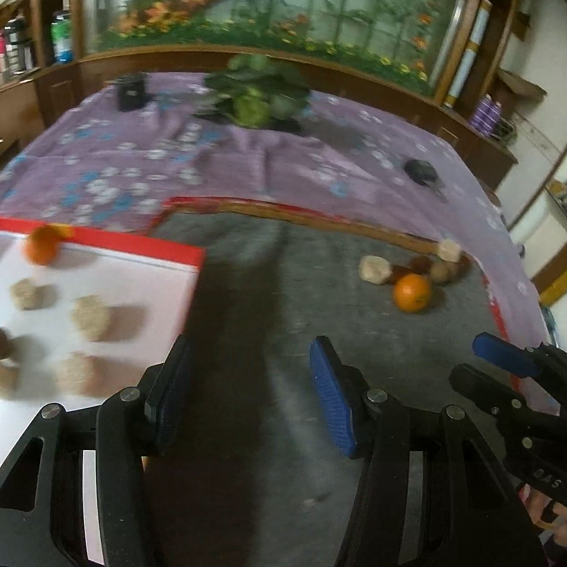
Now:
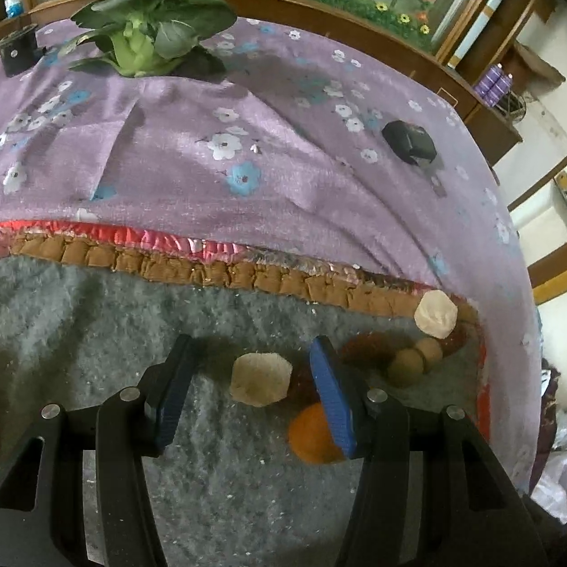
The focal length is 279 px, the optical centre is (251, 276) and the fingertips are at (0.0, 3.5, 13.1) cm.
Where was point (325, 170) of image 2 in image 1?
[381, 186]
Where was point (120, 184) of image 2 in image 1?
[274, 187]
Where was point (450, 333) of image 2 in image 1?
[459, 259]
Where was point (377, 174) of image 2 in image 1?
[404, 190]
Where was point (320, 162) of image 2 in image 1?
[378, 182]
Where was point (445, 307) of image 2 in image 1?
[452, 246]
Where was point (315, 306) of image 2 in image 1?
[390, 244]
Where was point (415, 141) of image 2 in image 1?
[424, 170]
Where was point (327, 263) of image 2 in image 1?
[391, 228]
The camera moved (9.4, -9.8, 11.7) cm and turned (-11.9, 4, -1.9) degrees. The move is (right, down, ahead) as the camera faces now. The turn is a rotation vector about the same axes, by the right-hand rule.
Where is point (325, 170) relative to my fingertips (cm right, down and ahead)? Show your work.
In image 1: (381, 186)
Lens distortion: too large to triangulate
Depth: about 16.6 cm
Right of the camera: about 4.7 cm
Down from the camera: about -6.8 cm
Offset = (right, down, depth) - fingertips = (4.7, -6.8, 16.6) - (0.0, 3.5, 13.1) = (4.7, -10.3, 3.5) cm
Between the fingers? no
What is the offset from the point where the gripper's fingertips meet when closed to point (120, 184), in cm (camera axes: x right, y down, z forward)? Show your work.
In image 1: (274, 187)
Lens distortion: too large to triangulate
Depth: about 15.4 cm
Right of the camera: about -8.2 cm
Down from the camera: about -5.7 cm
Offset = (right, down, depth) - fingertips = (-8.2, -5.7, 15.4) - (0.0, 3.5, 13.1) = (-8.2, -9.2, 2.3) cm
Between the fingers? no
